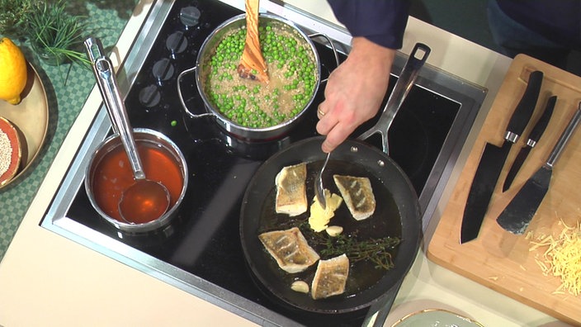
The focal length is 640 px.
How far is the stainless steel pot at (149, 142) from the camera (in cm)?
152.9
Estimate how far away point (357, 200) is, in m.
1.56
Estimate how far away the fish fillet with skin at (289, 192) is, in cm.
155.7
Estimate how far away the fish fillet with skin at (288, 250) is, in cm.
151.9
